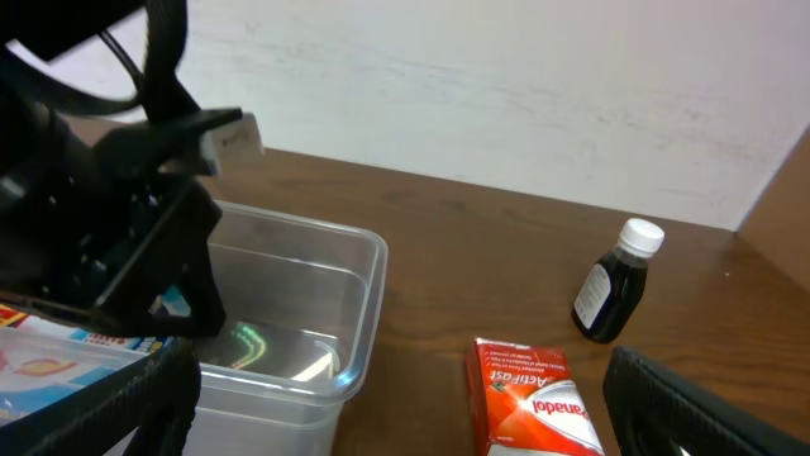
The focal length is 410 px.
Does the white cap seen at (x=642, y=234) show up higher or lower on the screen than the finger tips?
higher

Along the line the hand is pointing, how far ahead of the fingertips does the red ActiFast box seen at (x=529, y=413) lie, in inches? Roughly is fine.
about 4 in

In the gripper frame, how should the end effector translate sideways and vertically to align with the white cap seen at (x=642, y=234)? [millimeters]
191 mm to the right, then 71 mm down

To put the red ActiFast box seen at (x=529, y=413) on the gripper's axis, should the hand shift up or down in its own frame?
down

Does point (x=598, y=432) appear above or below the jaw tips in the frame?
below

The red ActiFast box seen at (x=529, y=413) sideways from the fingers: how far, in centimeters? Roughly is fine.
8 cm to the right

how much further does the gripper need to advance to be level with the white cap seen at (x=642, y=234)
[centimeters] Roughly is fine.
about 22 cm

